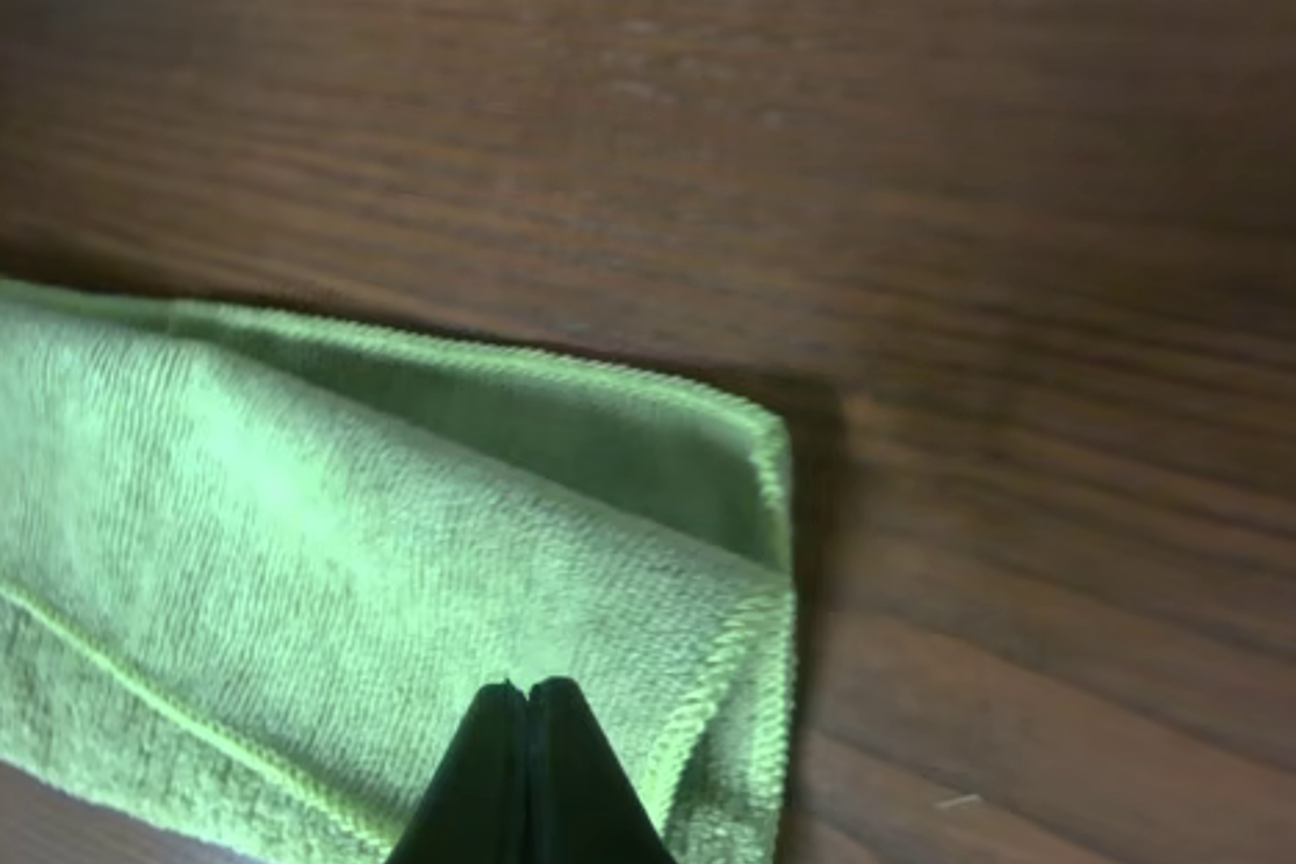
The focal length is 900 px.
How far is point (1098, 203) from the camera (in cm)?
15.2
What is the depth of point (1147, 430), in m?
0.15
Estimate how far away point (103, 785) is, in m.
0.20
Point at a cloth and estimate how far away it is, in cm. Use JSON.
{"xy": [156, 538], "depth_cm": 19.6}
